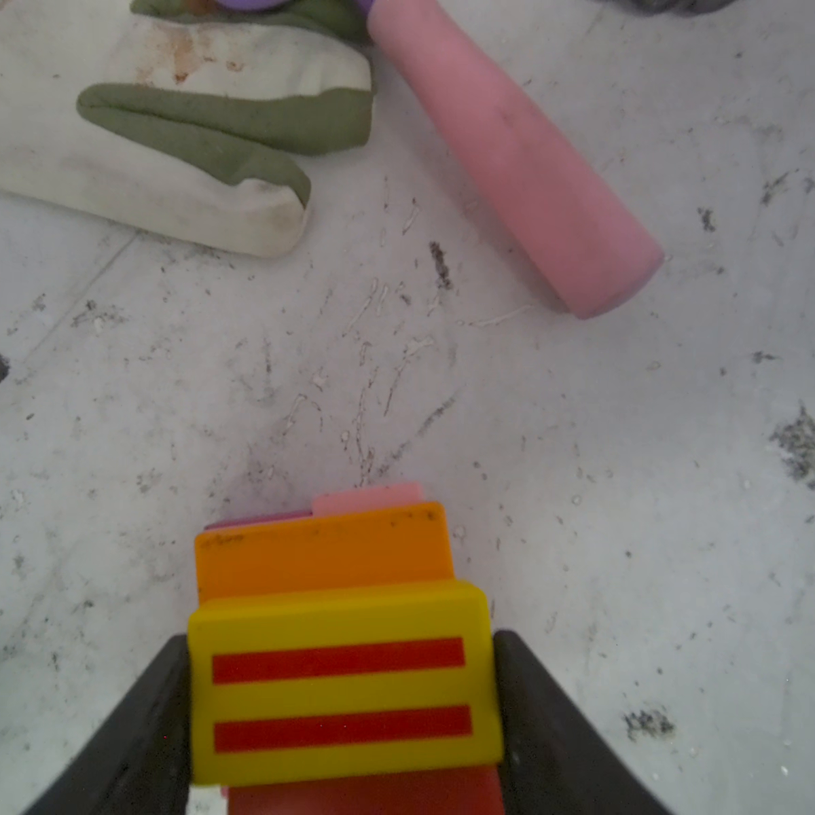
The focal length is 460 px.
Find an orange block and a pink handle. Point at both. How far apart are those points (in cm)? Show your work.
Orange block: pixel (322, 555), depth: about 10.3 cm
Pink handle: pixel (516, 154), depth: about 11.9 cm
Offset in the image plane: about 10.5 cm
Depth offset = 11.9 - 10.3 = 1.6 cm
Distance = sqrt(offset in the image plane^2 + depth offset^2) = sqrt(10.5^2 + 1.6^2) = 10.6 cm
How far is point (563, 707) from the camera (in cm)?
7.1
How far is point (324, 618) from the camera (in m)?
0.087
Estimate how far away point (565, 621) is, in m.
0.127
